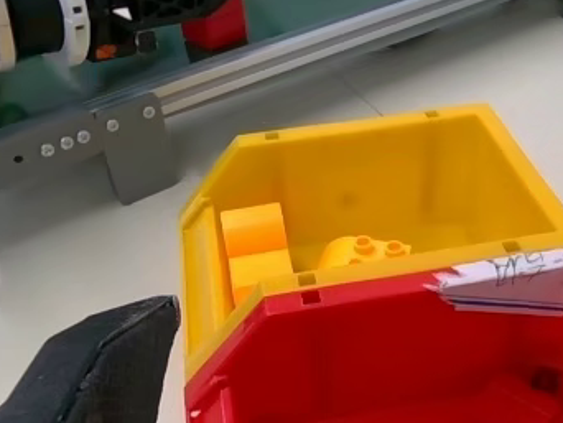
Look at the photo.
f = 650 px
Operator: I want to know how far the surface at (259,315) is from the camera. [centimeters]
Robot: 23.6 centimeters
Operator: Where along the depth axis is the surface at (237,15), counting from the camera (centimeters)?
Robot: 43.5 centimeters
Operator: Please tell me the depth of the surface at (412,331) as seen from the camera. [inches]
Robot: 9.9 inches
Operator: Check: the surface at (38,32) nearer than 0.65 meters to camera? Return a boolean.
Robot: True
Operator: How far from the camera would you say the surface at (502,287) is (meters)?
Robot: 0.243 meters
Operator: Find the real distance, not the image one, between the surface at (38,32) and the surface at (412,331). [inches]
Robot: 9.9 inches
